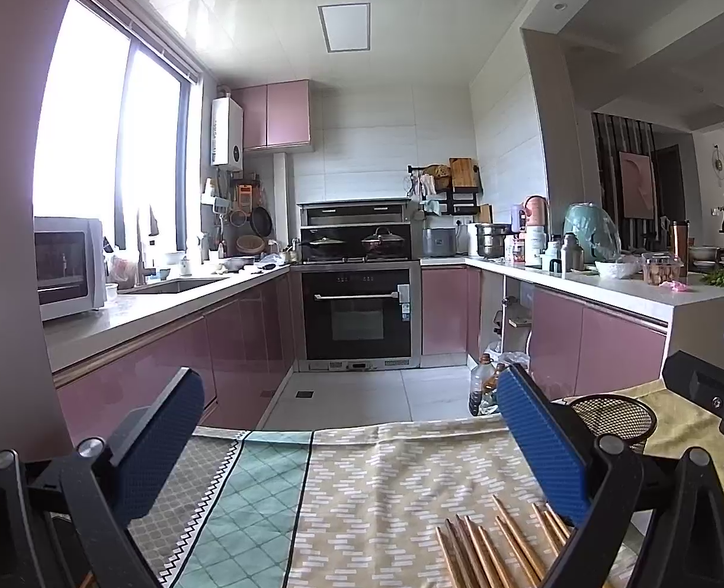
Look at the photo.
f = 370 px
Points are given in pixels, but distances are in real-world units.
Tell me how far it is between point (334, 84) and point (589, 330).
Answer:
2.74 metres
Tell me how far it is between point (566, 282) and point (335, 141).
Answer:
2.38 metres
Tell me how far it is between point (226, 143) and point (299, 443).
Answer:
2.51 metres
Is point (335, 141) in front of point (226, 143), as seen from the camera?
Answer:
No
